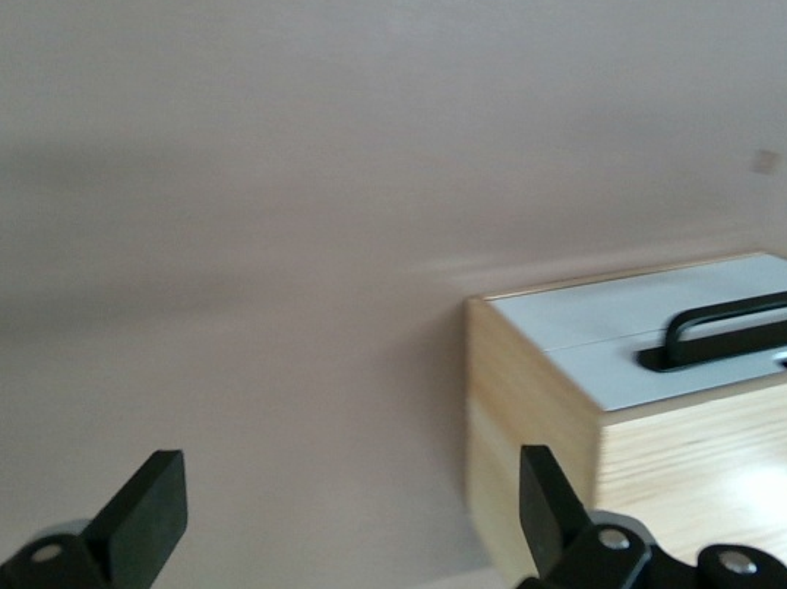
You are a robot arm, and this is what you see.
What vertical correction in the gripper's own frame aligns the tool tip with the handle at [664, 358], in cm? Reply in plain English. The up/down move of the end effector in its own frame that lines it up with the handle at [664, 358] is 3.7 cm down.
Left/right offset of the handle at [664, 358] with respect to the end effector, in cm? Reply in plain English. For the fingers to line up with the handle at [664, 358], the hand should shift 20.1 cm right.
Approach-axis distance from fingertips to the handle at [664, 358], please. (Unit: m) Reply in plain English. Projected onto the approach axis, the distance from the fingertips to the handle at [664, 358] comes to 0.226 m.
